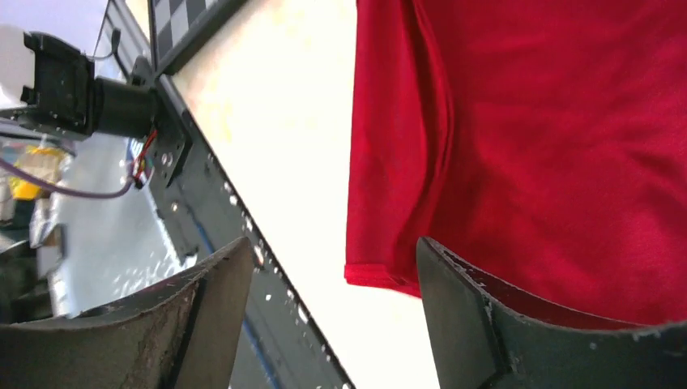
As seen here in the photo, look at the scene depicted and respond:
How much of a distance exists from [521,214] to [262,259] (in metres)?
0.201

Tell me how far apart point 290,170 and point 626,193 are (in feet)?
0.676

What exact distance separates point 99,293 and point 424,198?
0.567 meters

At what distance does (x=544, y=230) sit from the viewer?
0.511 feet

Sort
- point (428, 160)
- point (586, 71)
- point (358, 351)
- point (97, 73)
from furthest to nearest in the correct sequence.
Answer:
1. point (97, 73)
2. point (358, 351)
3. point (428, 160)
4. point (586, 71)

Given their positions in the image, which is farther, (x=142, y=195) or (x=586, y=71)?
(x=142, y=195)

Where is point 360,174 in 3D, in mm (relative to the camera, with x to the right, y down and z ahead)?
(10, -13, 201)

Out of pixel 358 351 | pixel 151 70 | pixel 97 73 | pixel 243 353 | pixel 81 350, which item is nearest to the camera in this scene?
pixel 81 350

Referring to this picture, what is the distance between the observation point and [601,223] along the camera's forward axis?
0.144 metres

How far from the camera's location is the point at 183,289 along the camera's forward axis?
8.8cm

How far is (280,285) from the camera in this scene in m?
0.273

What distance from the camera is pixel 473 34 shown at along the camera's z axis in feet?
0.593

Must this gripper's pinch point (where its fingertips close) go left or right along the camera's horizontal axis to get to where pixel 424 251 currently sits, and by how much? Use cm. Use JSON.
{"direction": "right", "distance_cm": 3.5}

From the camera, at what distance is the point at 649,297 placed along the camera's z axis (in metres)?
0.133

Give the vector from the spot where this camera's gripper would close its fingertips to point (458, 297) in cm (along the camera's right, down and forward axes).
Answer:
(3.6, 0.7, -5.1)

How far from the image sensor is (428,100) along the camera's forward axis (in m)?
0.194

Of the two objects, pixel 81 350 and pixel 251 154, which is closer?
pixel 81 350

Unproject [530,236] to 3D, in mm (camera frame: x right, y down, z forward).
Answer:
(85, 18, 159)

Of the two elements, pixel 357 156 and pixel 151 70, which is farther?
pixel 151 70

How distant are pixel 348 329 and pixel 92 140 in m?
0.608

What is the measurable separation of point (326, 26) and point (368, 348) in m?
0.224

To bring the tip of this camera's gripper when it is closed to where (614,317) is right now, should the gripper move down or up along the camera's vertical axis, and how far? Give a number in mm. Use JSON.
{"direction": "down", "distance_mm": 28}

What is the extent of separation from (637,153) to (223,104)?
319 mm

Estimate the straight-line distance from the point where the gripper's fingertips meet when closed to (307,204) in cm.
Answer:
11.4

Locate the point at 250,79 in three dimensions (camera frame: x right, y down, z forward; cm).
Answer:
(-8.4, -10.6, 31.4)

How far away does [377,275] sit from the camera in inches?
7.29

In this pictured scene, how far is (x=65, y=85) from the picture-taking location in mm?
330
